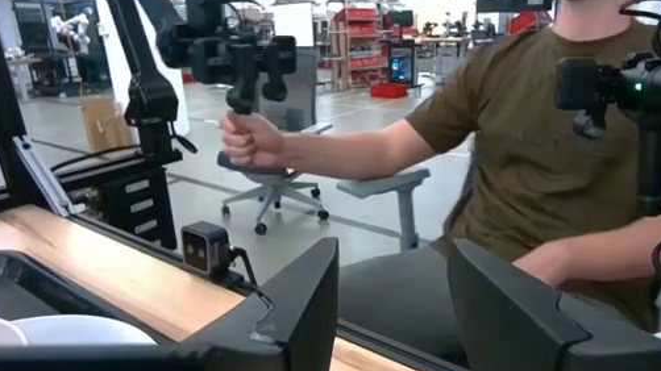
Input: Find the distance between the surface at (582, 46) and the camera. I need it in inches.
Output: around 22.0 inches
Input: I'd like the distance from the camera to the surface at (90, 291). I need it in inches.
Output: around 17.9 inches
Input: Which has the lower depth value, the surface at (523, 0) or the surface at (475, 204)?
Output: the surface at (475, 204)
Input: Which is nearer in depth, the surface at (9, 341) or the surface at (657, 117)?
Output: the surface at (9, 341)
